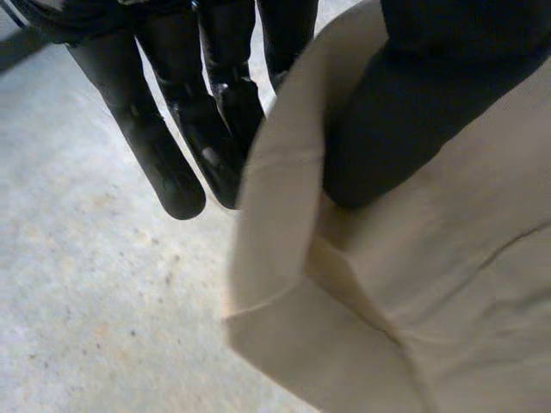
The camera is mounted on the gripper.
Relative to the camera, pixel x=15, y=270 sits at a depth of 0.67m.
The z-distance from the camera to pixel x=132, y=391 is 0.52m.
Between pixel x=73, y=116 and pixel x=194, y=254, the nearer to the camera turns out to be pixel x=194, y=254.
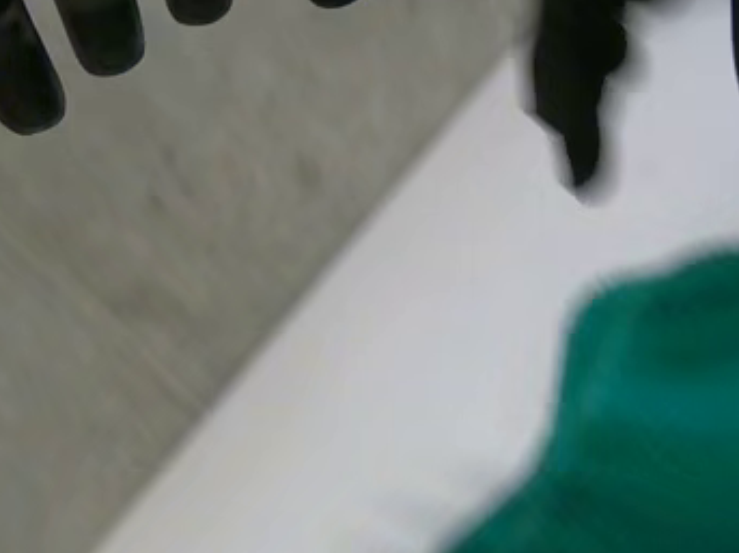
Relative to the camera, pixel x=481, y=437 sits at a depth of 0.38m.
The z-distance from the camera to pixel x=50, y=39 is 0.65m.
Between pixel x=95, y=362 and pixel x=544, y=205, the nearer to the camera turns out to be pixel x=544, y=205.
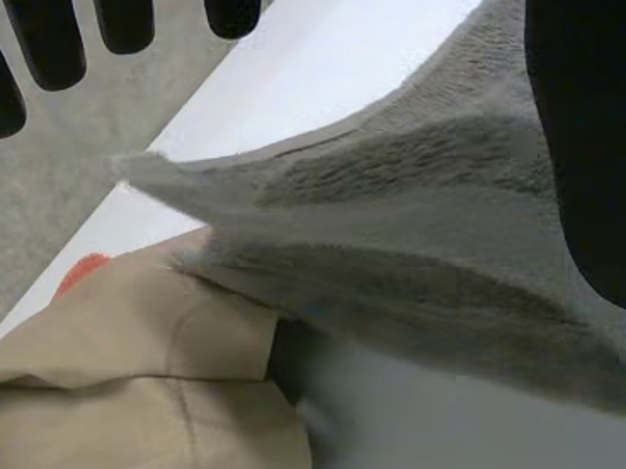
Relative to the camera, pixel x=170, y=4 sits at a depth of 0.60m.
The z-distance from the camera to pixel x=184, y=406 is 0.20m.
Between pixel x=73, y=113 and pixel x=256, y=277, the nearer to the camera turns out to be pixel x=256, y=277.
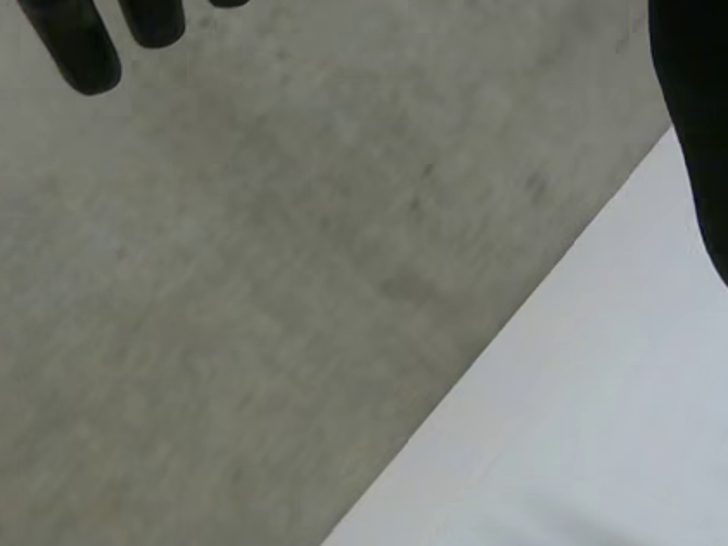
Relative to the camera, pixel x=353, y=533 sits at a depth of 0.60m.
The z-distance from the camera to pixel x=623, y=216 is 0.67m.
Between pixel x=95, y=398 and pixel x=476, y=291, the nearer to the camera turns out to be pixel x=95, y=398.
